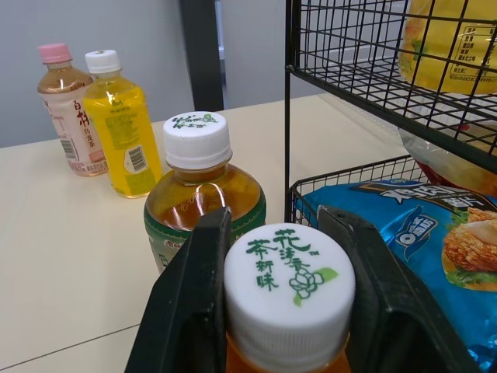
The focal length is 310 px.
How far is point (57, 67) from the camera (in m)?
0.334
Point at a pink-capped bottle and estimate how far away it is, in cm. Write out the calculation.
Pixel: (69, 117)
Edge pixels: (58, 43), (80, 175)
Span in pixels = sqrt((80 - 58)**2 + (175 - 43)**2) = 134 px
Actual span ~ 15.3 cm
Distance = focal length * actual span / span in pixels = 310 * 15.3 / 134 = 35.4 cm
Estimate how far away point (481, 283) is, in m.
0.135
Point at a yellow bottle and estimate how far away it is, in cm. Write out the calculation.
Pixel: (123, 128)
Edge pixels: (100, 50), (142, 196)
Span in pixels = sqrt((142 - 100)**2 + (196 - 50)**2) = 152 px
Actual span ~ 15.4 cm
Distance = focal length * actual span / span in pixels = 310 * 15.4 / 152 = 31.4 cm
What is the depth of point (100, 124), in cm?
29.7
